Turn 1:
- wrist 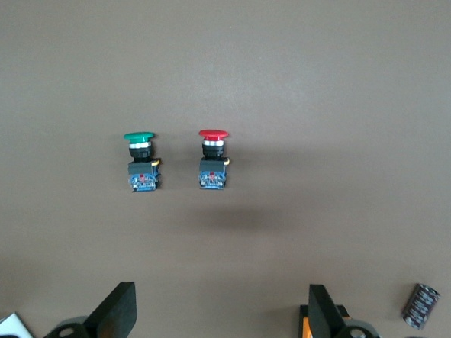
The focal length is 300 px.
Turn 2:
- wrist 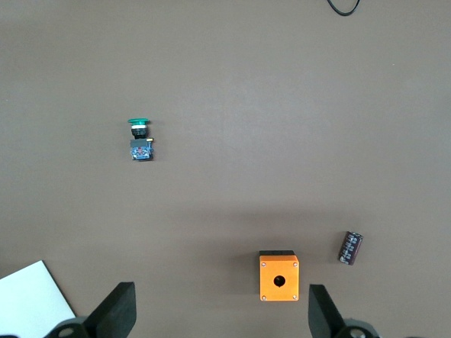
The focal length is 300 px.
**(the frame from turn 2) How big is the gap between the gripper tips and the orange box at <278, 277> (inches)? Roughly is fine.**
17 inches.

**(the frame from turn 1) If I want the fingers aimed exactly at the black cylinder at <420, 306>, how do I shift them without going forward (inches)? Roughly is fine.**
Right: 11 inches and down: 6 inches.

